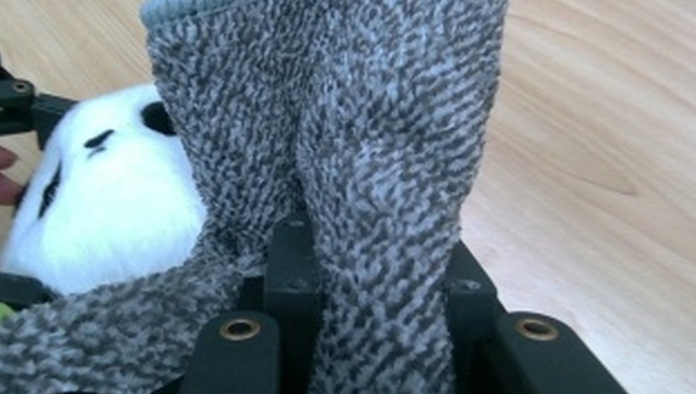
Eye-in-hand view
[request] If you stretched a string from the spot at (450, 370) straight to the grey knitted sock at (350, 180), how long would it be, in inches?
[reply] About 1.3in, straight-line.
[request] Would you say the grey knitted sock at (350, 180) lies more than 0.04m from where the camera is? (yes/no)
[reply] yes
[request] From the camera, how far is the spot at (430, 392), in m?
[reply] Depth: 0.068m.
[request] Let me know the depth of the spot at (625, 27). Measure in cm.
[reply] 24.8cm, roughly.
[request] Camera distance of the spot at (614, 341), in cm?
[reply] 19.1cm or so.
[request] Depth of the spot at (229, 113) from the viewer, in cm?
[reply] About 9.7cm.
